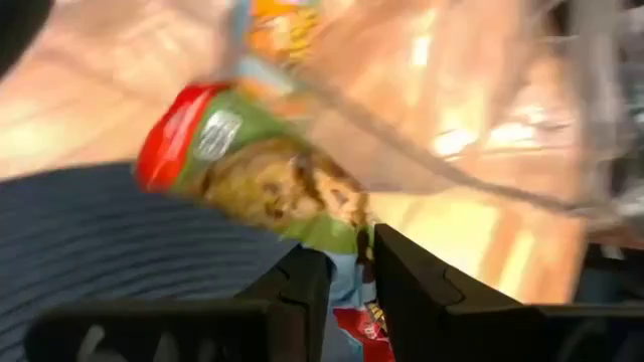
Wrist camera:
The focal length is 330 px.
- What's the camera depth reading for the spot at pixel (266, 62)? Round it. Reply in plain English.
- Relative to the camera, the spot at pixel (266, 62) sits at a depth of 0.14 m.
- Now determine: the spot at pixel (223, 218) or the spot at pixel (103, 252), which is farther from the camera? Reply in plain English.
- Given the spot at pixel (223, 218) and the spot at pixel (103, 252), the farther one from the lens is the spot at pixel (223, 218).
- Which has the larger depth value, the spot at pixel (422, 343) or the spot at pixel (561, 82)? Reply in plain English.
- In terms of distance to the camera, between the spot at pixel (422, 343) and the spot at pixel (561, 82) the larger belongs to the spot at pixel (561, 82).
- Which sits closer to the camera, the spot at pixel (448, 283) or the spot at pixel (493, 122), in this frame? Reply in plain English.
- Checking the spot at pixel (448, 283) against the spot at pixel (493, 122), the one with less depth is the spot at pixel (448, 283).
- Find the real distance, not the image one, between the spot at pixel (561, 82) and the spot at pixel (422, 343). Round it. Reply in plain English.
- The actual distance between the spot at pixel (561, 82) and the spot at pixel (422, 343) is close to 0.46 m.
